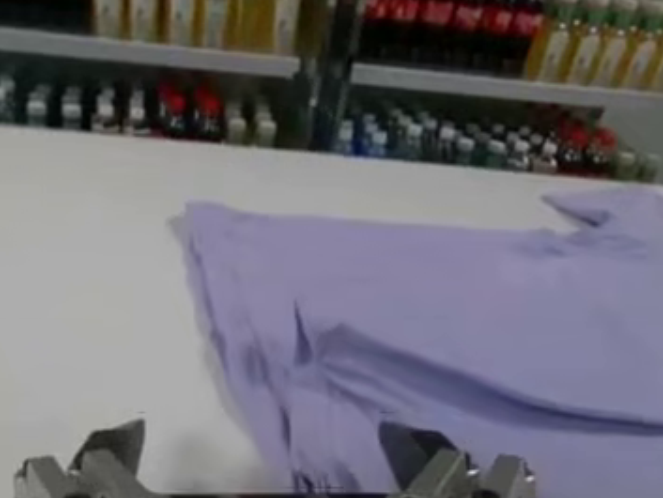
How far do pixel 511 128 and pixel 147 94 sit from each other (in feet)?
3.14

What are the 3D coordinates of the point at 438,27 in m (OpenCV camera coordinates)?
(0.219, -0.473, 1.403)

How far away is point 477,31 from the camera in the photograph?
143.1 cm

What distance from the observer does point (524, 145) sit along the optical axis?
157.6 cm

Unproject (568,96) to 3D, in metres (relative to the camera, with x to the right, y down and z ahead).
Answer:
(0.532, -0.347, 1.547)

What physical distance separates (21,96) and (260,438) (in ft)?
4.24

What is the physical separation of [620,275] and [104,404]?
0.38m

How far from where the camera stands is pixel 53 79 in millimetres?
1391

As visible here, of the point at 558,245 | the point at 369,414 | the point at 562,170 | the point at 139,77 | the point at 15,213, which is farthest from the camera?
the point at 562,170

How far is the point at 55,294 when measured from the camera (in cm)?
32.3

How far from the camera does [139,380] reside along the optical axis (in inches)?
11.07

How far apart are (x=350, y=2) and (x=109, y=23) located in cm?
47.1

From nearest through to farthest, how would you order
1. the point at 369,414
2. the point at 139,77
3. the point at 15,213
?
the point at 369,414 → the point at 15,213 → the point at 139,77

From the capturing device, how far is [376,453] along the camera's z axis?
270 millimetres

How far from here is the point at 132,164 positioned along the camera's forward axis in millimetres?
490

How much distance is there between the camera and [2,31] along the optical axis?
3.644 ft

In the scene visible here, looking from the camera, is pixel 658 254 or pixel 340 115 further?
pixel 340 115

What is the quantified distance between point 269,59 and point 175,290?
40.47 inches

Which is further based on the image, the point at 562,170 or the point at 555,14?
the point at 562,170

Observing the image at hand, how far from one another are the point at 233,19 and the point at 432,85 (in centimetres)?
45.9

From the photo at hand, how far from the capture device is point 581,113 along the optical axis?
6.277ft

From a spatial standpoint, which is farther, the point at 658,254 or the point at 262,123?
the point at 262,123

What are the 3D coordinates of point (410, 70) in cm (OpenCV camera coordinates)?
(15.9, -37.9, 138.5)
